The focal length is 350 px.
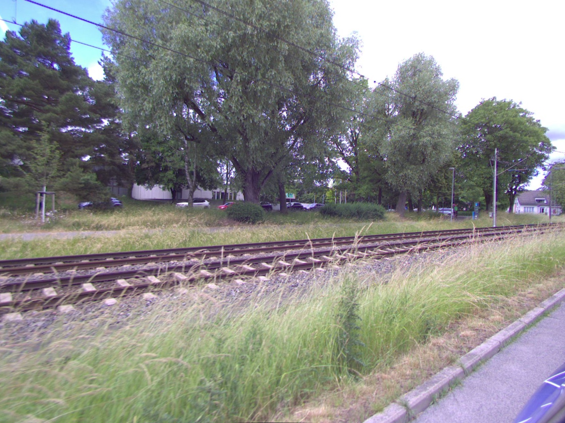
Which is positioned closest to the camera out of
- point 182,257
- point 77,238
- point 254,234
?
point 182,257

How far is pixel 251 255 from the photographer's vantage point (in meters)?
10.9

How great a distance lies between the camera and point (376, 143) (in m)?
40.6

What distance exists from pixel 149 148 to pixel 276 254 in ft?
128

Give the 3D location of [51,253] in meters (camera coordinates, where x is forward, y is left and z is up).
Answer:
(11.28, 7.54, -1.32)

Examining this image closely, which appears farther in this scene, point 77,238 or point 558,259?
point 77,238

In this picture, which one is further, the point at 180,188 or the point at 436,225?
the point at 180,188

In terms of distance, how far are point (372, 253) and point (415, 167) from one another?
101ft

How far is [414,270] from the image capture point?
9.52 meters

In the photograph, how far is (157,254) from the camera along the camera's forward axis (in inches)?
446

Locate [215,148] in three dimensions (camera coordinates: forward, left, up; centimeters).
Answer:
(2288, 441, 396)

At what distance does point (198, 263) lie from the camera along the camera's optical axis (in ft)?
28.7

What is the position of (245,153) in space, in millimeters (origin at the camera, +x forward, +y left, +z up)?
(22797, 2428, 3654)

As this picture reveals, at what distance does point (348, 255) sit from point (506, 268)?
4.31 meters

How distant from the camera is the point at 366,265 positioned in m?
9.77

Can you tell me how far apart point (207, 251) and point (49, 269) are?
5.05 m

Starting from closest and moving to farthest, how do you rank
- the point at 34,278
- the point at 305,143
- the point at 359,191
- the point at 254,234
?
the point at 34,278, the point at 254,234, the point at 305,143, the point at 359,191

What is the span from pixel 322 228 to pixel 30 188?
708 inches

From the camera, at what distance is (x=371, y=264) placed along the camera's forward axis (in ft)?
32.8

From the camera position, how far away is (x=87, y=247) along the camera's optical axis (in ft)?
43.4

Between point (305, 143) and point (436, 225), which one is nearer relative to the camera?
point (305, 143)

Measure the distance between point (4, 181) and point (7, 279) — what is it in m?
16.9

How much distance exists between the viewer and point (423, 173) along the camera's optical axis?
40630mm
